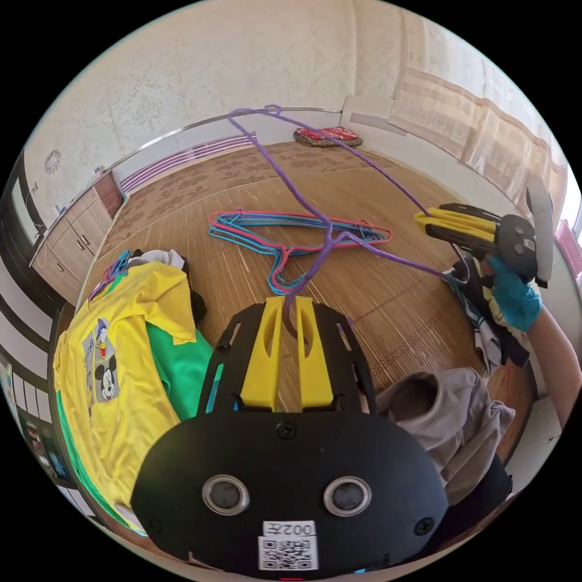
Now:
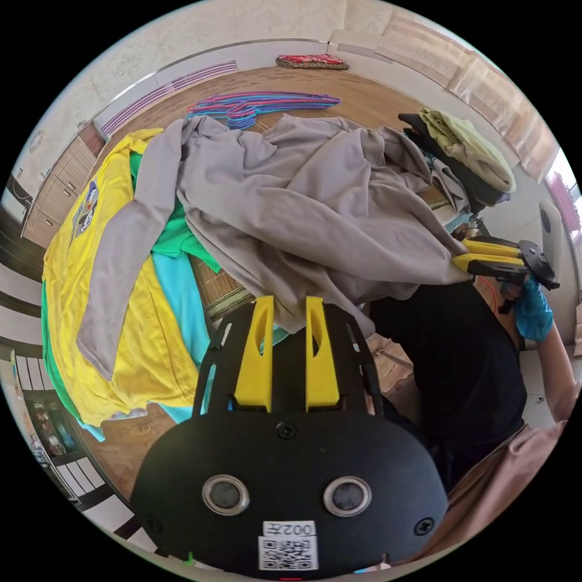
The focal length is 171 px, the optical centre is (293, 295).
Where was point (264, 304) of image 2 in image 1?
moved
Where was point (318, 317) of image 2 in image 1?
moved
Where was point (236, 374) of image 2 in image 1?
on the gripper
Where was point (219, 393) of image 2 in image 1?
on the gripper
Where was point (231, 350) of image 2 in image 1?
on the gripper
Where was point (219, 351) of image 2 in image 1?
on the gripper
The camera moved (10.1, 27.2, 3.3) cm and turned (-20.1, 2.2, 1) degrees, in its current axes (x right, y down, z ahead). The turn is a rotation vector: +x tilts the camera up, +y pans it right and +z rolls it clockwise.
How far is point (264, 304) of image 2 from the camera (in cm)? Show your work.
In image 1: it moved, so can't triangulate
Estimated depth ≈ 11.0 cm
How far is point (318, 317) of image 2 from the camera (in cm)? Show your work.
In image 1: it moved, so can't triangulate
Estimated depth ≈ 9.9 cm
